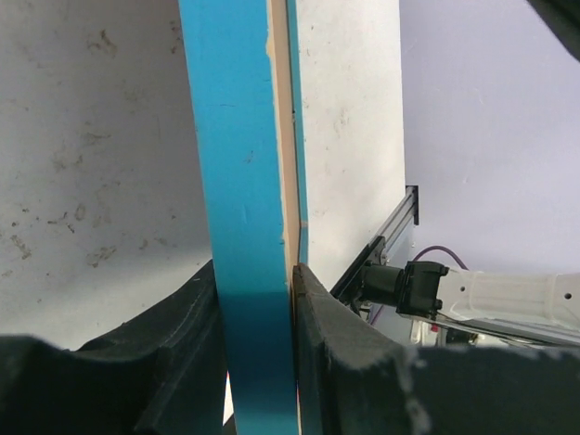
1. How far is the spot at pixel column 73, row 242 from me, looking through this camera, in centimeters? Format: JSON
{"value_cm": 24.1}
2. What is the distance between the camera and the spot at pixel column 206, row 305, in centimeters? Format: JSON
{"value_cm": 9.9}
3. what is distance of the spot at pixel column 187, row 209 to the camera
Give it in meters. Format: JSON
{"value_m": 0.320}
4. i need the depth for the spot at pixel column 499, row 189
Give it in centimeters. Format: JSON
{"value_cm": 77.5}
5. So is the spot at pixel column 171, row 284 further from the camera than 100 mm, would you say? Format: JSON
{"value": true}
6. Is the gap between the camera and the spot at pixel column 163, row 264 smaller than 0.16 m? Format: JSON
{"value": false}
